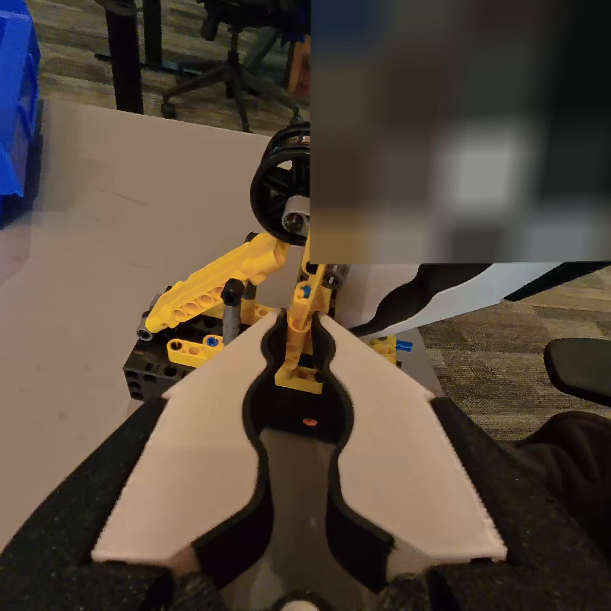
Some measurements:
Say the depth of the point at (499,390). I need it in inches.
51 in
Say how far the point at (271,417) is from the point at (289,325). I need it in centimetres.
6 cm
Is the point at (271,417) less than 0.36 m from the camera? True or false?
true
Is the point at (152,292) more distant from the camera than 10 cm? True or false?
true
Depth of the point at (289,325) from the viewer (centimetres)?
15 cm
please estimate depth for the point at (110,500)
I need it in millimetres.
67 mm
